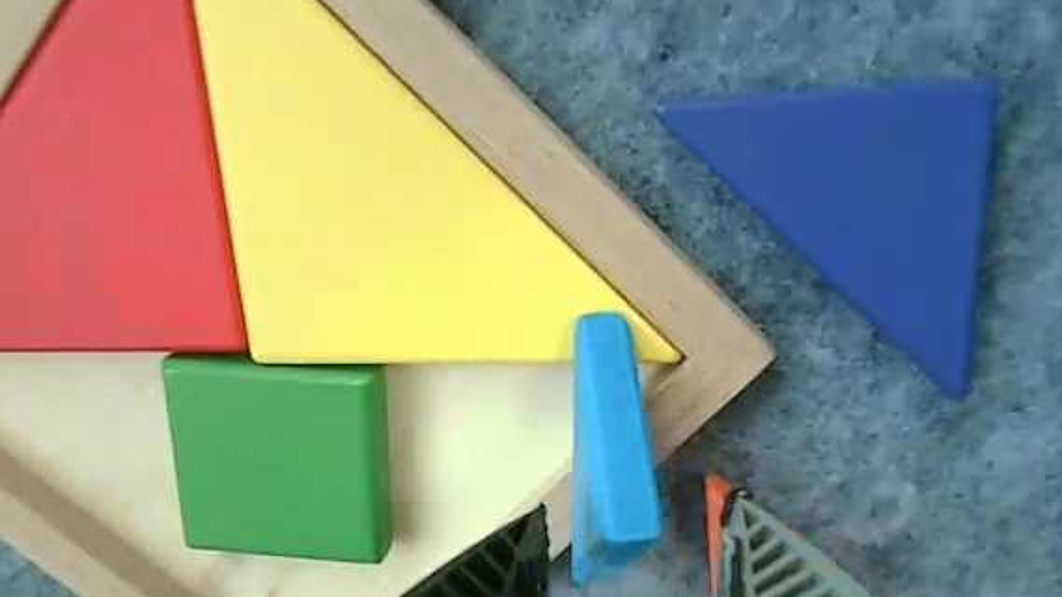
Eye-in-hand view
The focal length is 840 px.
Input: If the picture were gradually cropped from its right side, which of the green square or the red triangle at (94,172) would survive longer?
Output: the red triangle
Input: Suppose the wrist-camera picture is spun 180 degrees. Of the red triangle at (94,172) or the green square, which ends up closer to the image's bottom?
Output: the red triangle
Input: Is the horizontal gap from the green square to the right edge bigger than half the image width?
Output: yes
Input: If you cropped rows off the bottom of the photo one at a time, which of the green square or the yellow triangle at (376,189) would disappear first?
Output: the green square
